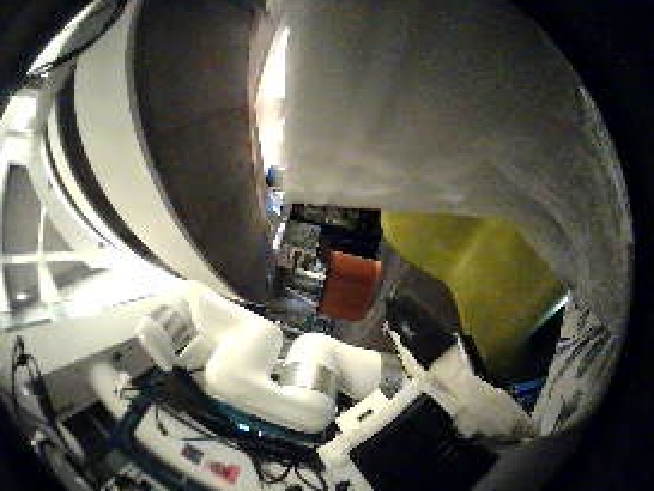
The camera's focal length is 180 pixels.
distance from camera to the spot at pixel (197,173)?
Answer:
about 1.49 m
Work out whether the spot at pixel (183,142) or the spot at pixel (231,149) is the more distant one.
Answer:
the spot at pixel (231,149)
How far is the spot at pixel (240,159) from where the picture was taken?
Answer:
about 2.14 m
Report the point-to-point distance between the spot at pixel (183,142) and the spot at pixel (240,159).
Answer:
about 1.02 m
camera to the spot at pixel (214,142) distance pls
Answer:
about 1.54 m
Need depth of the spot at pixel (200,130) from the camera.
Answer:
about 1.28 m
